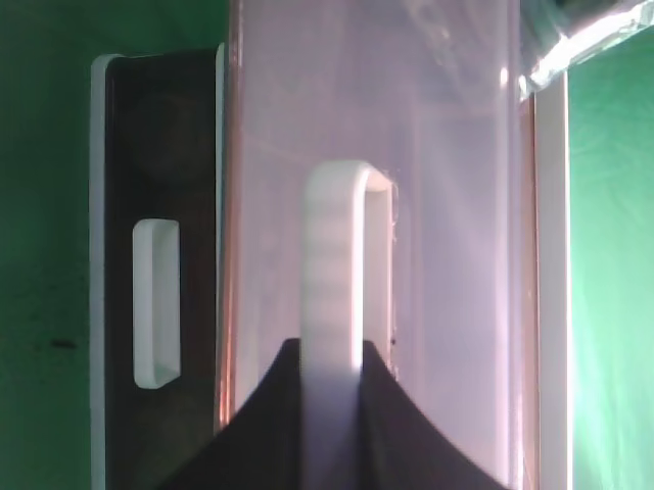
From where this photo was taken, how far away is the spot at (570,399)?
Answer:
Approx. 256mm
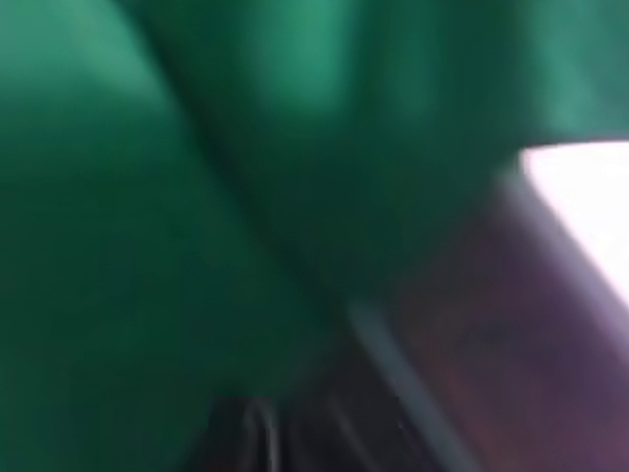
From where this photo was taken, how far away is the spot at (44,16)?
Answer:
Approx. 774mm
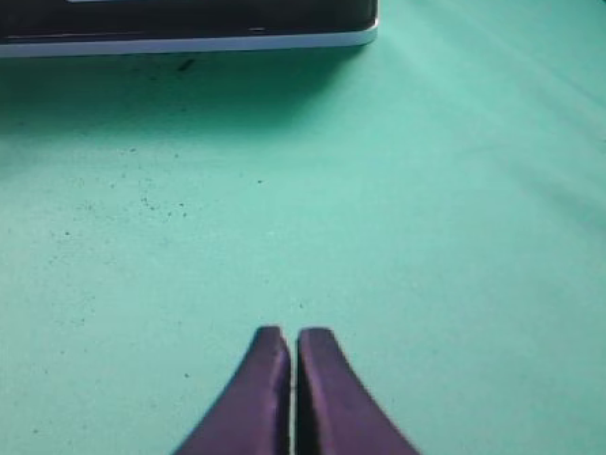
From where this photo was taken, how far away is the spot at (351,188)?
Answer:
Approx. 353mm
